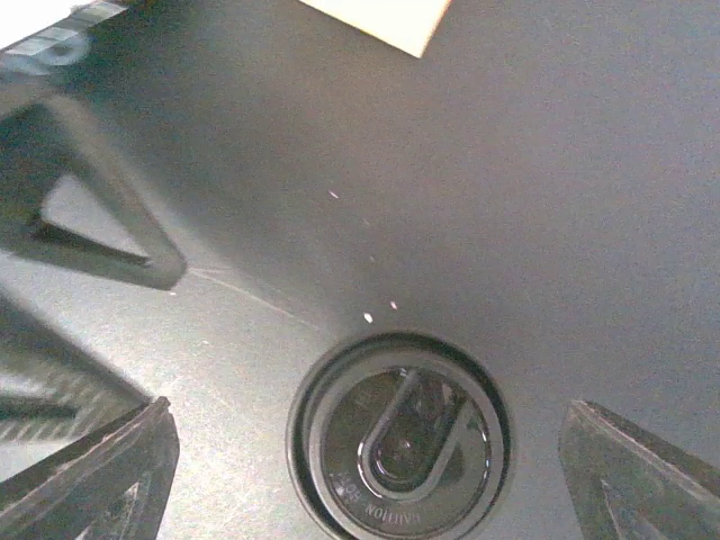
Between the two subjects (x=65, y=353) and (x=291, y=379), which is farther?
(x=291, y=379)

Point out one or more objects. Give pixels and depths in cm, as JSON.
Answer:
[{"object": "black lidded coffee cup", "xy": [399, 441], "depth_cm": 15.9}]

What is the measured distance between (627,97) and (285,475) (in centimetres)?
33.4

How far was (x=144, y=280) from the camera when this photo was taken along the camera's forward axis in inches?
7.43

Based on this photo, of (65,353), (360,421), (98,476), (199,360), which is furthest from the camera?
(199,360)

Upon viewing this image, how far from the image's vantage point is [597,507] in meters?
0.08

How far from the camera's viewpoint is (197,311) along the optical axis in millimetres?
266

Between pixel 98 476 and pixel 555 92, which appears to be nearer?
pixel 98 476

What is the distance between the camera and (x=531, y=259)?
0.28 metres

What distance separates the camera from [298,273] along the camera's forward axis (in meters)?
0.27

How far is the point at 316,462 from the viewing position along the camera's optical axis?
0.16 metres

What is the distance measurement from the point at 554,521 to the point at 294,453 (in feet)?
0.62

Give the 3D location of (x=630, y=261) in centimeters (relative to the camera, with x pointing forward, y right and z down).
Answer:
(28.5, 17.9, -0.7)

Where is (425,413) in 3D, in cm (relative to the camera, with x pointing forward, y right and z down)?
(16.1, 2.6, 5.2)

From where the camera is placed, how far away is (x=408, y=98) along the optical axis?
29.2 centimetres

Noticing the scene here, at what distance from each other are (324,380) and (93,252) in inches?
4.32

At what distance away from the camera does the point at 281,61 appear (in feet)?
0.95

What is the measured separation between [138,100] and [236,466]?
0.24m
